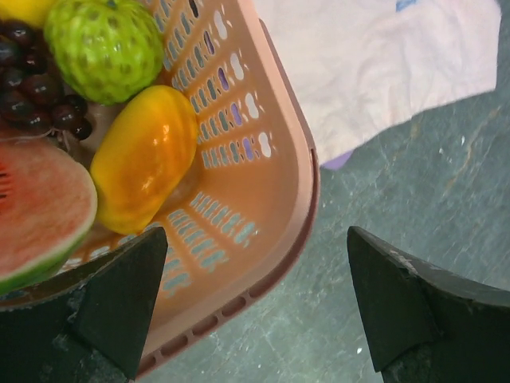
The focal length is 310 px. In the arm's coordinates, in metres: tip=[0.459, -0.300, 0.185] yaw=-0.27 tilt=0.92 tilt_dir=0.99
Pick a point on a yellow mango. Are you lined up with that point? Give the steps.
Yellow mango: at (144, 155)
Spot straight below the gripper: (225, 220)
Gap right in the picture ≈ -0.047 m
Gap up in the picture ≈ 0.041 m
Picture right, in the arm's axes = (cos(yaw), sin(yaw)) = (cos(-0.27), sin(-0.27)) = (0.964, -0.267)
Picture up, in the arm's axes = (-sin(yaw), cos(yaw)) = (0.267, 0.964)
Move = gap right × picture right + gap up × picture up = -0.047 × (0.964, -0.267) + 0.041 × (0.267, 0.964) = (-0.034, 0.052) m
Target = tip + move = (0.459, -0.300) + (-0.034, 0.052) = (0.425, -0.248) m
Distance to move = √((-0.034)² + 0.052²) = 0.062 m
Lined up (within 0.02 m)? 0.062 ≥ 0.02, so no
